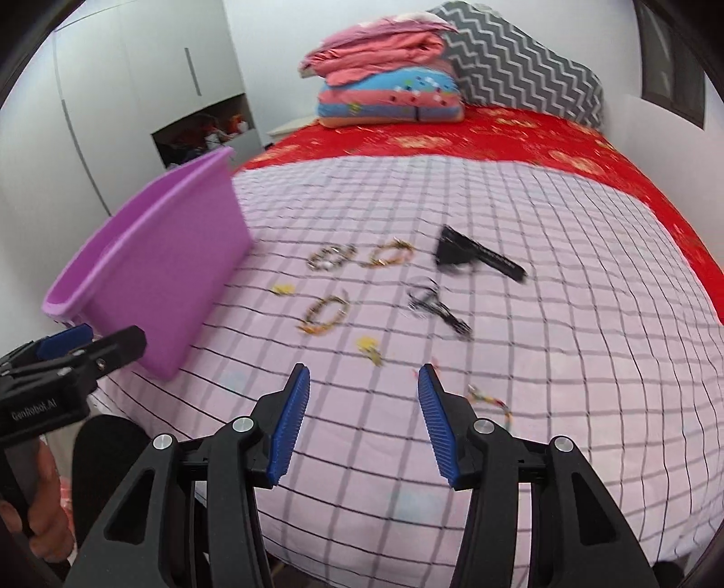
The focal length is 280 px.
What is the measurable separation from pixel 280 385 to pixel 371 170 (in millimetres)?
573

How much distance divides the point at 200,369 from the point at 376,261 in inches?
11.42

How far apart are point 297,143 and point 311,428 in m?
1.168

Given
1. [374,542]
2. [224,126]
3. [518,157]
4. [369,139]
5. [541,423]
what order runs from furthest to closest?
[224,126] → [369,139] → [518,157] → [541,423] → [374,542]

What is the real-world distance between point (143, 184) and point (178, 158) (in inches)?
19.02

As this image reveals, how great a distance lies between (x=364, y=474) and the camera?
217 mm

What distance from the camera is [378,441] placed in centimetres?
23.5

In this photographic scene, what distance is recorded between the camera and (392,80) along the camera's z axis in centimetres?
84.7

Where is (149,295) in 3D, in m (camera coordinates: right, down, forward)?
(-0.252, -0.015, 0.256)

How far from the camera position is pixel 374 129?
1011mm

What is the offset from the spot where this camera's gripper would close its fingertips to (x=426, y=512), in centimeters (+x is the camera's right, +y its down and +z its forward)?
(5.2, 13.7, 5.7)

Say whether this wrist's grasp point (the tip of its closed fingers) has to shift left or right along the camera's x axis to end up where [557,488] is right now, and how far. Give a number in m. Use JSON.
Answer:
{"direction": "right", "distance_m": 0.049}

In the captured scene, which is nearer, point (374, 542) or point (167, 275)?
point (374, 542)

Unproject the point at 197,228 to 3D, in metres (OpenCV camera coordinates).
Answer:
(-0.230, -0.111, 0.323)

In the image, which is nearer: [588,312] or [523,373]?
[523,373]

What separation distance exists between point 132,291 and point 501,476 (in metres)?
0.345

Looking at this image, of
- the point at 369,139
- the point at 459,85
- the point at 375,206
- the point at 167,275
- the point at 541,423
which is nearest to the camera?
the point at 541,423

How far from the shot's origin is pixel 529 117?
42.19 inches

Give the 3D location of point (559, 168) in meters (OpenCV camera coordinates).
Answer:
(0.579, -0.416, 0.597)

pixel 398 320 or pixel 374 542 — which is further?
pixel 398 320

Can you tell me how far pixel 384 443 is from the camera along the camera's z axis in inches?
9.19

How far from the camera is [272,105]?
182.4 cm

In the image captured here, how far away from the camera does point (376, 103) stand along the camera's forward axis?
0.928 meters

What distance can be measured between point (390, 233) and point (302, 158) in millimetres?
594

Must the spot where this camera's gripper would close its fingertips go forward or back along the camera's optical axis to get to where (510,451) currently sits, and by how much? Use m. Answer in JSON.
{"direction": "back", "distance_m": 0.066}

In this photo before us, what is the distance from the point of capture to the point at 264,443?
7.2 centimetres

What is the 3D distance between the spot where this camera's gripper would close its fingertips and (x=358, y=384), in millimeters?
154
